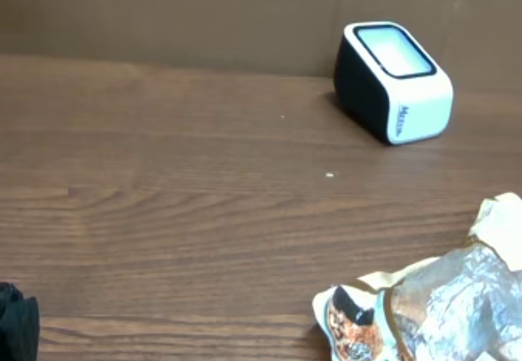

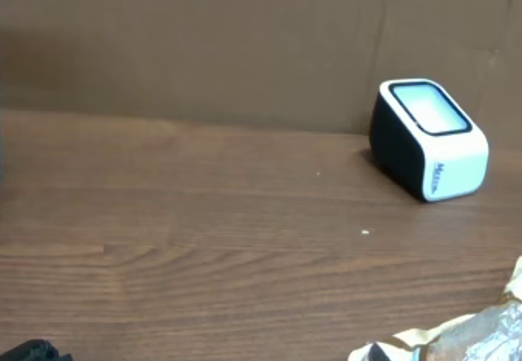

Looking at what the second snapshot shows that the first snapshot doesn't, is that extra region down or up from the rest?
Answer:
up
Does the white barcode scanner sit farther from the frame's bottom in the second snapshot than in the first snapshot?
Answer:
no
